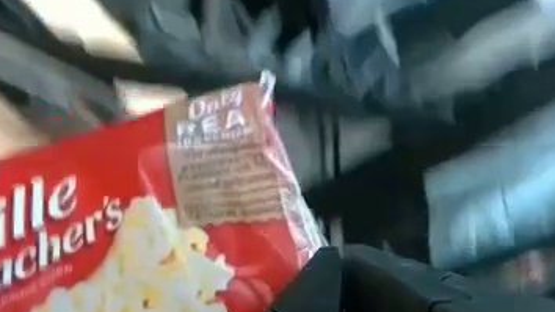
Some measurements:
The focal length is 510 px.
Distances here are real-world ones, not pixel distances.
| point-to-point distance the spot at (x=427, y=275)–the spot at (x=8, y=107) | 32.0 centimetres |
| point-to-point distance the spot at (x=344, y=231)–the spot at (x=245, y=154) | 28.5 centimetres |
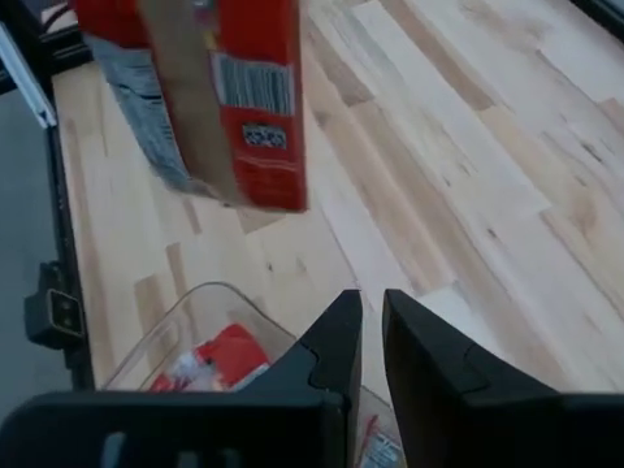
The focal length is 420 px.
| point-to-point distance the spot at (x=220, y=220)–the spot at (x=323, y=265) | 13.2 centimetres |
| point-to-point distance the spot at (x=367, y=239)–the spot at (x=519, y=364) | 18.4 centimetres |
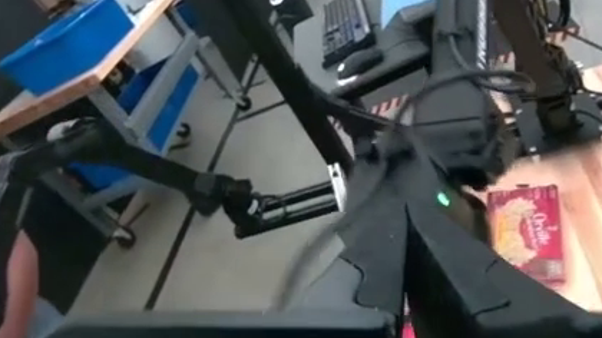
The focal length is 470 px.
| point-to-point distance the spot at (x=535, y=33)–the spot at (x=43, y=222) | 286.1 centimetres |
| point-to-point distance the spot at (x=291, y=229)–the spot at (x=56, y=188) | 139.4 centimetres |
